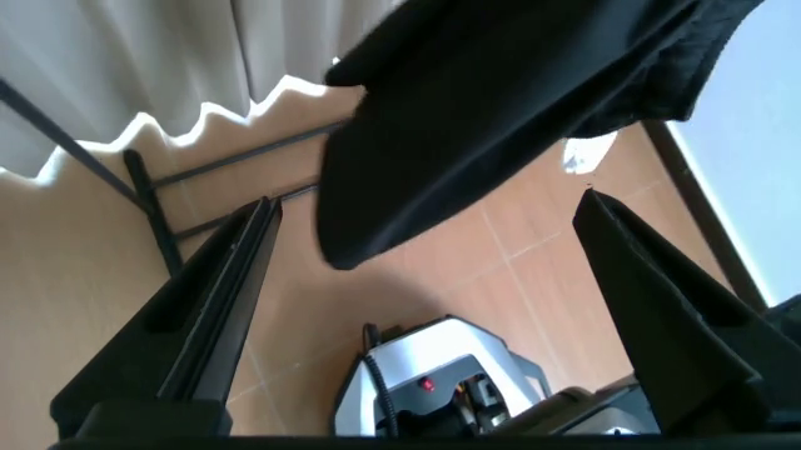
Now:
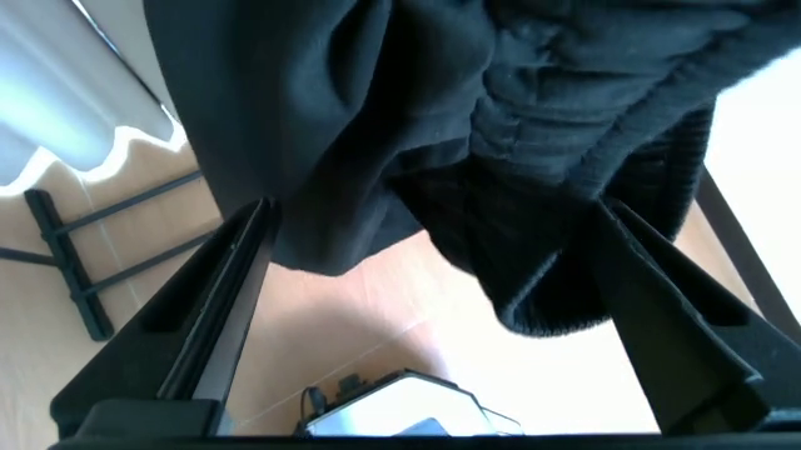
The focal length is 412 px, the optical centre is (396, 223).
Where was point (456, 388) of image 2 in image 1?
[488, 333]
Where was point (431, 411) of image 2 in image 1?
[470, 349]
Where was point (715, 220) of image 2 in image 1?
[702, 222]
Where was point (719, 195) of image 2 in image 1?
[706, 200]
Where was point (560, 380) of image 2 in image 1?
[568, 350]
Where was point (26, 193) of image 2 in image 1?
[124, 151]
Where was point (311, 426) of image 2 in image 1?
[371, 352]
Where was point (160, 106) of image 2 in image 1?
[246, 87]
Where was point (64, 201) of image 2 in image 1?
[153, 162]
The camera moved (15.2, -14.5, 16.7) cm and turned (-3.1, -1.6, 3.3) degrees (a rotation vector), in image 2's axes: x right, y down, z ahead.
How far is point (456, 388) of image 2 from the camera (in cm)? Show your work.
Same point in image 1: (488, 333)
Lens distortion: small
Corrected for the turn = (488, 333) rotated by (3.1, 1.6, -3.3) degrees = (504, 304)
Parallax in y = 304 − 388 = -84 px
Pixels from centre = 304 − 223 = 81 px
Depth = (focal length × move down − pixels from centre × move ahead) / parallax = (412 × (-14.5) − 81 × 16.7) / (-84) = (-5974 − 1352.7) / (-84) = -7326.7 / (-84) = 87.2 cm
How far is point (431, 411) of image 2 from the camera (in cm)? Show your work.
Same point in image 1: (470, 349)
Lens distortion: small
Corrected for the turn = (470, 349) rotated by (3.1, 1.6, -3.3) degrees = (487, 321)
Parallax in y = 321 − 411 = -90 px
Pixels from centre = 321 − 223 = 98 px
Depth = (focal length × move down − pixels from centre × move ahead) / parallax = (412 × (-14.5) − 98 × 16.7) / (-90) = (-5974 − 1636.6) / (-90) = -7610.6 / (-90) = 84.6 cm
